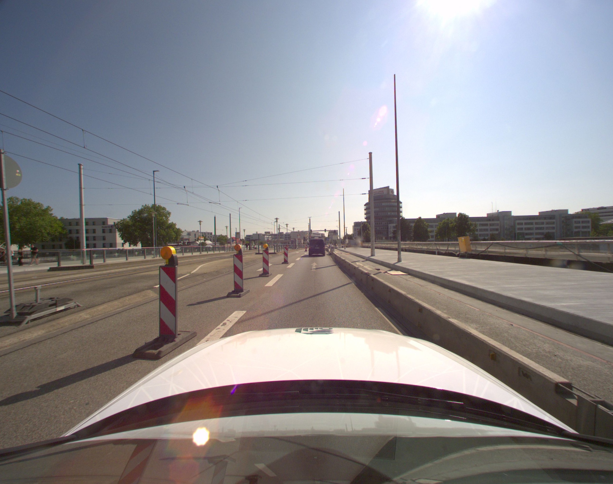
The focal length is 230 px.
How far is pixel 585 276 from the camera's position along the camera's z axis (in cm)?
721

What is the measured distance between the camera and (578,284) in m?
6.18

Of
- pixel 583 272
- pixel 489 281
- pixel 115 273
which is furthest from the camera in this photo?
pixel 115 273

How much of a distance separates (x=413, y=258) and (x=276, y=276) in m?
10.9

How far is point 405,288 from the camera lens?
24.0 ft

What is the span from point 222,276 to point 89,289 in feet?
14.2

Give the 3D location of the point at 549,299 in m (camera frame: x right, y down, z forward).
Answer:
(5.14, 1.25, 4.94)

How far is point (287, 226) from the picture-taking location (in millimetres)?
39621

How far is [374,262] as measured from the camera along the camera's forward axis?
1786 centimetres

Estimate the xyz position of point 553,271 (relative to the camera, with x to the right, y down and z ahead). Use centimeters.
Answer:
(886, 112, 836)

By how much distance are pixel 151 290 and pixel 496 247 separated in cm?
1709

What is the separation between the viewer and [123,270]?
12.2 meters

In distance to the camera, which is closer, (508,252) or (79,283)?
(79,283)

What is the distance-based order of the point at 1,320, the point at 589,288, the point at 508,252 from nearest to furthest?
1. the point at 1,320
2. the point at 589,288
3. the point at 508,252

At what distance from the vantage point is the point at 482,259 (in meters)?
14.8

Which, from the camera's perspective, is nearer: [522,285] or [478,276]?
[522,285]

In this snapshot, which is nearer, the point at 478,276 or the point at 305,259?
the point at 478,276

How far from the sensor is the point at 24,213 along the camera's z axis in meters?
79.1

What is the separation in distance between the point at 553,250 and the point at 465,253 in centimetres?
609

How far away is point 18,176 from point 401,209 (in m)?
15.0

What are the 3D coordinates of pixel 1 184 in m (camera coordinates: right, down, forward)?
(-5.33, -0.95, 3.95)

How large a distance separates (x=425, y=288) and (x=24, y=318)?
9.39m

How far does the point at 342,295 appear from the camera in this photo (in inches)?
260
